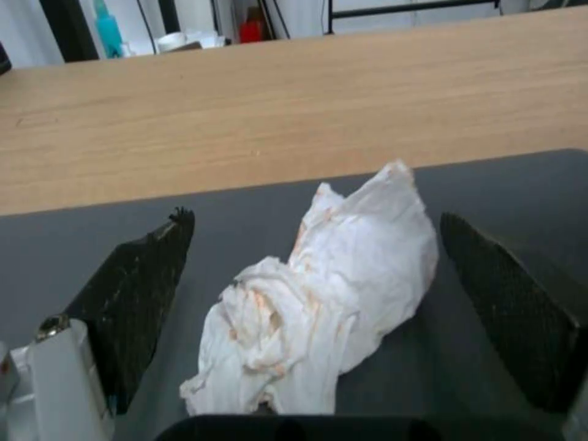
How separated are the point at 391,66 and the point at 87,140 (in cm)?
30.5

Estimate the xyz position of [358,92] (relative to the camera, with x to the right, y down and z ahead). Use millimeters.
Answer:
(62, -95, 294)

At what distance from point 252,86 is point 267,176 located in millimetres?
125

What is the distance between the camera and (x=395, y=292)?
0.13m

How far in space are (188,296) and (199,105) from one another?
183 millimetres

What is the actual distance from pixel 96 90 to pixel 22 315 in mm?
241

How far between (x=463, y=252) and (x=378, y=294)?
35 millimetres

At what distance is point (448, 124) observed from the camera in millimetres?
252

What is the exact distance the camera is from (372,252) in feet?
0.42

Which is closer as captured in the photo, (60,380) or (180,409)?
(60,380)

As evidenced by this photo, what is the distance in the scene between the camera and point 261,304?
0.11 metres

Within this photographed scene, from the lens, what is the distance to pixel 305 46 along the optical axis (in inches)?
14.58

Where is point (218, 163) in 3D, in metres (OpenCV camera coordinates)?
(-0.059, -0.033, 0.230)

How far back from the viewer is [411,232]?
0.431ft

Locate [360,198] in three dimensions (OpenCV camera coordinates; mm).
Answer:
(29, -7, 131)

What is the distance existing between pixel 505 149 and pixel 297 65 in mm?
214

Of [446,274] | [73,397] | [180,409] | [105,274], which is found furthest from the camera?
[446,274]

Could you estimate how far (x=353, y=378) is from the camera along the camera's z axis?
124 mm

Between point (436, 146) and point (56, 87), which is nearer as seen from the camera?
point (436, 146)

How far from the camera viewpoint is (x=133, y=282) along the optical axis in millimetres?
84

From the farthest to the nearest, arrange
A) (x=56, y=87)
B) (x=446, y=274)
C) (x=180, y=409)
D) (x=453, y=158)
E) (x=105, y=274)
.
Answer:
(x=56, y=87) → (x=453, y=158) → (x=446, y=274) → (x=180, y=409) → (x=105, y=274)

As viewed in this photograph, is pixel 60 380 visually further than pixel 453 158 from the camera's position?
No

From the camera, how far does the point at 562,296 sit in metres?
0.07
